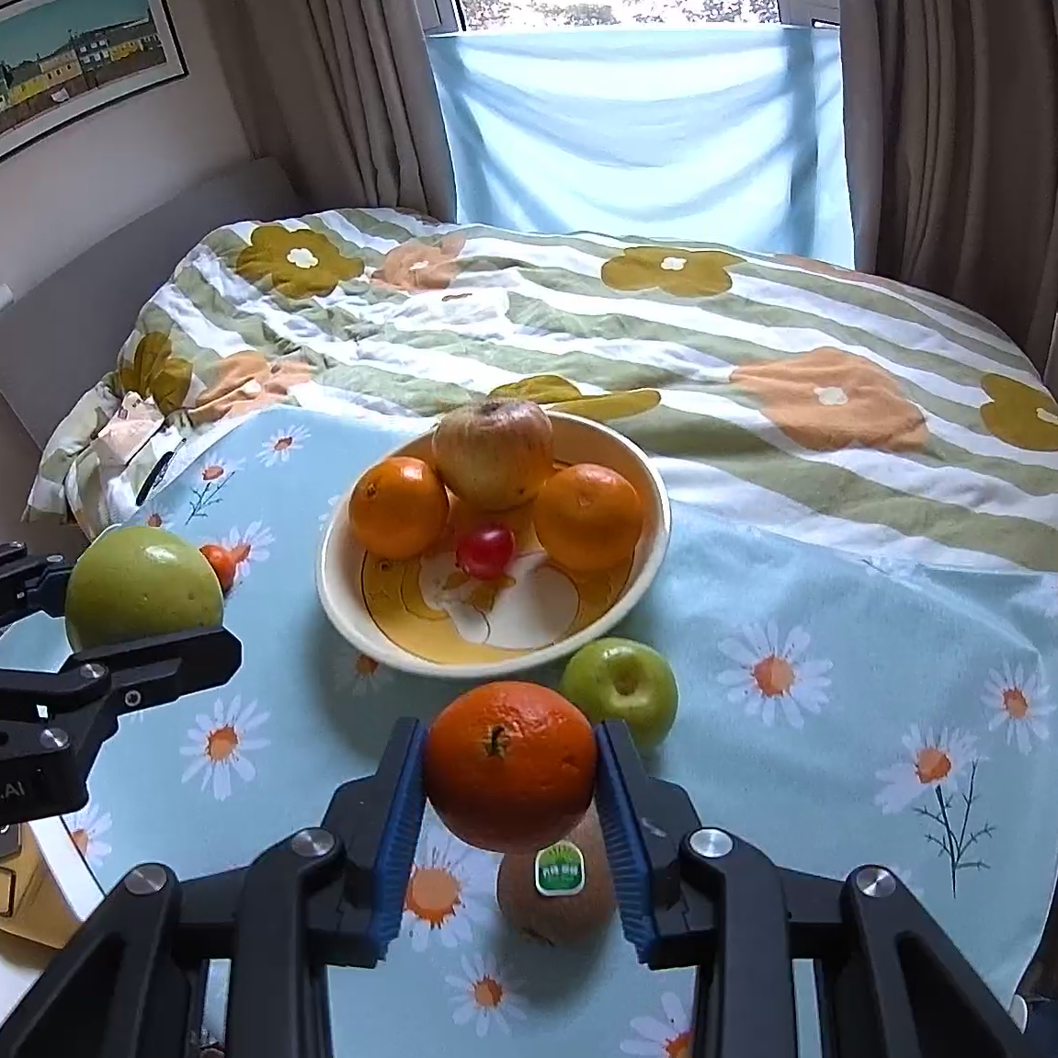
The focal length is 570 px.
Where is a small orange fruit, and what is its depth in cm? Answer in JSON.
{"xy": [399, 500], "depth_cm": 30.3}
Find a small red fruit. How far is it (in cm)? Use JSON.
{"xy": [485, 550], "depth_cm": 30.2}
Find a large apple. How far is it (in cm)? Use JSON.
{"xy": [613, 678], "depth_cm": 22.2}
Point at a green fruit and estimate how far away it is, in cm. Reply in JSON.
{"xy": [138, 583], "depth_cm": 13.6}
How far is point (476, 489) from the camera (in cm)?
31.5
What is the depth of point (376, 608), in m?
0.317
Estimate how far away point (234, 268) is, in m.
1.048
